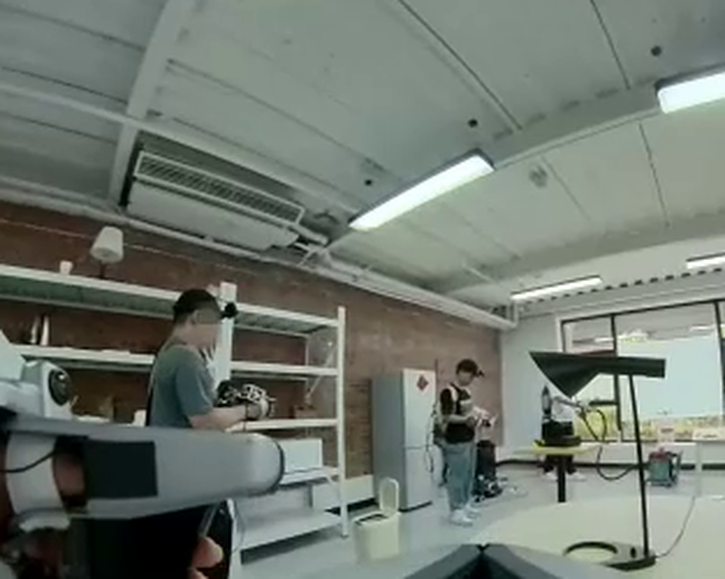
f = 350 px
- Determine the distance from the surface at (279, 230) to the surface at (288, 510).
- 2222 millimetres or so.
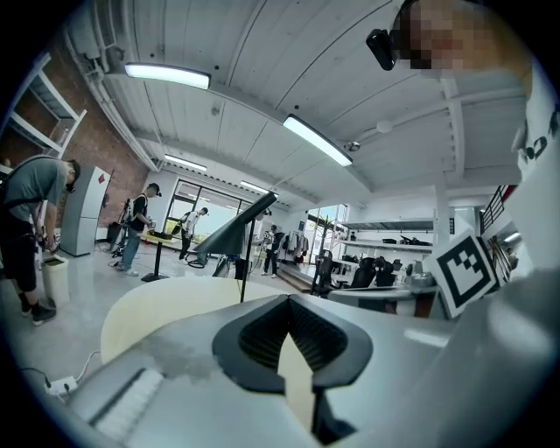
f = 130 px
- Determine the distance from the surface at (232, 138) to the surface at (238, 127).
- 348 millimetres or so.
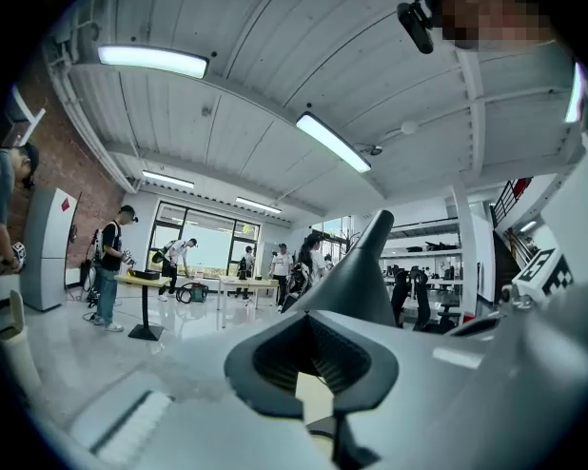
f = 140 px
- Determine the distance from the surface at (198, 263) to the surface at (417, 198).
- 5269 millimetres or so.
